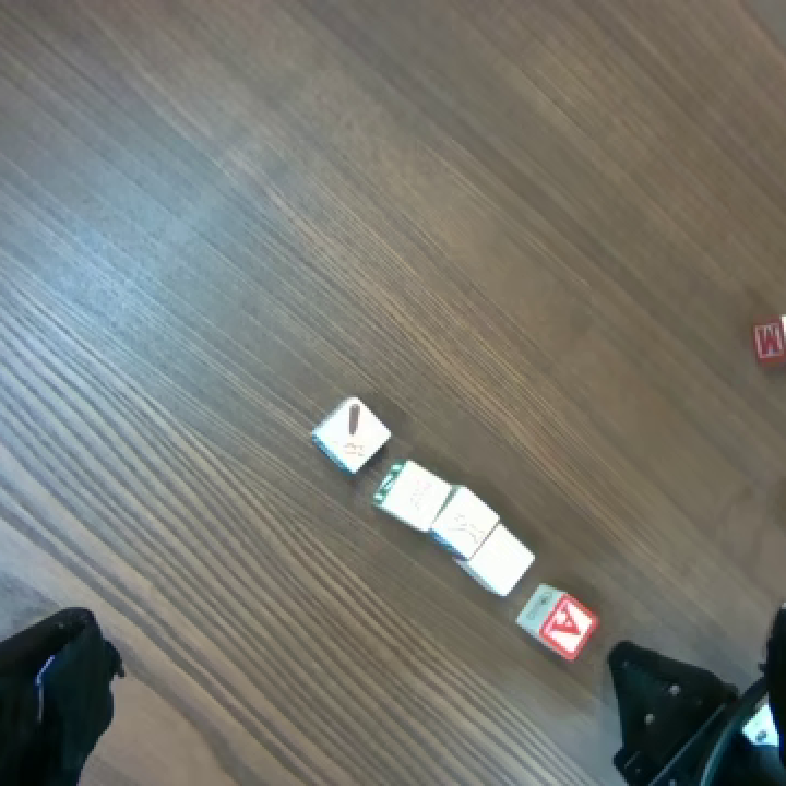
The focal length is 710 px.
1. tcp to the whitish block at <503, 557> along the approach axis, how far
25.0 centimeters
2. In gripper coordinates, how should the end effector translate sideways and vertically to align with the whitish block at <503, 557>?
right: 2.9 centimeters and down: 18.8 centimeters
